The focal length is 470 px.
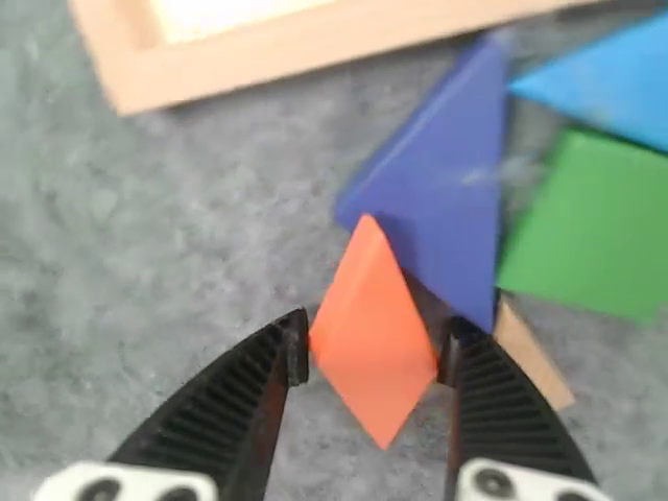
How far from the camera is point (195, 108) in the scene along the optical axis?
0.330 feet

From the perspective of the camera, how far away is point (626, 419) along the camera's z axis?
0.416 ft

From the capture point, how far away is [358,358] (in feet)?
0.35

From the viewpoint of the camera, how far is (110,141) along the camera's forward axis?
0.11m

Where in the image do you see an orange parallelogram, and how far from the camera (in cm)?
(371,333), 10.5 cm

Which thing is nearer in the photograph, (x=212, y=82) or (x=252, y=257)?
(x=212, y=82)

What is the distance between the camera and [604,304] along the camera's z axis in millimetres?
103

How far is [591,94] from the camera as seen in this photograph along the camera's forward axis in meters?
0.08

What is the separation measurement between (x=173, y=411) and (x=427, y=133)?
70mm

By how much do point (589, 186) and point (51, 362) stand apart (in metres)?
0.14

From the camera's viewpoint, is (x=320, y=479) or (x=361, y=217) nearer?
(x=361, y=217)

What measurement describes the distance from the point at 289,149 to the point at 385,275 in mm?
34

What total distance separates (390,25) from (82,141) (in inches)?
2.83

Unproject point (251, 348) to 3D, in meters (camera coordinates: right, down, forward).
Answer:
(-0.017, 0.023, 0.103)

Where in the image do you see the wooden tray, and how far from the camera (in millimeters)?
[282, 46], 84 millimeters

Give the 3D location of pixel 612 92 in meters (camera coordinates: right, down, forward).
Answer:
(0.050, -0.027, 0.084)

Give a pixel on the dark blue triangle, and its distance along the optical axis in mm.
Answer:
(444, 199), 97 mm

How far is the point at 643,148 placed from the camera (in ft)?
0.29

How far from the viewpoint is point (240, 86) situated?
88 mm

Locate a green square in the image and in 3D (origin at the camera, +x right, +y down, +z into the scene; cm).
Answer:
(591, 230), at (5.2, -0.3, 9.5)

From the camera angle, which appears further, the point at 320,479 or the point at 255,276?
the point at 320,479
